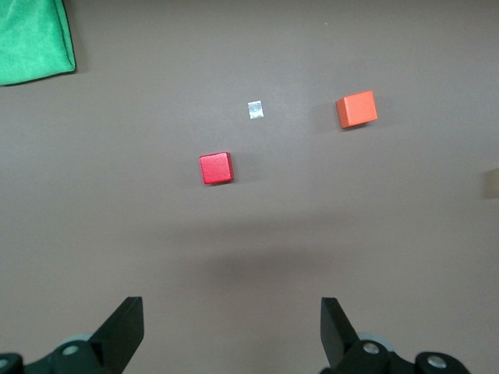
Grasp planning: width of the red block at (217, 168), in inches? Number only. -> 2.1
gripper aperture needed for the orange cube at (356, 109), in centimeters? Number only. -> 6.3
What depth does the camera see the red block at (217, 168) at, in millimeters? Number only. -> 523
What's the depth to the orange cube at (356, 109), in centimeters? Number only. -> 50.3
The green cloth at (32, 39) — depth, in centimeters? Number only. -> 51.6
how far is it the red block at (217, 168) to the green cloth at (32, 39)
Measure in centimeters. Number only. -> 38.8
